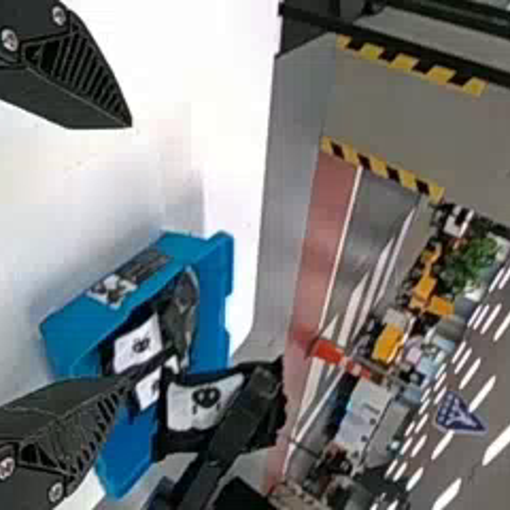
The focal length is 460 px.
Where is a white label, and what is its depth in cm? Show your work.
Position in the image: (139, 345)
Edges: (114, 363), (159, 331)
Apparent span = √((159 - 114)² + (363 - 331)²) = 55 px
True span ≈ 6.2 cm
Depth = focal length · true span / apparent span = 460 · 6.2 / 55 = 51.9 cm
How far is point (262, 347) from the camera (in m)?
3.76
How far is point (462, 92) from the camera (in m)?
2.23
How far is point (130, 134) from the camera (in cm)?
43.2
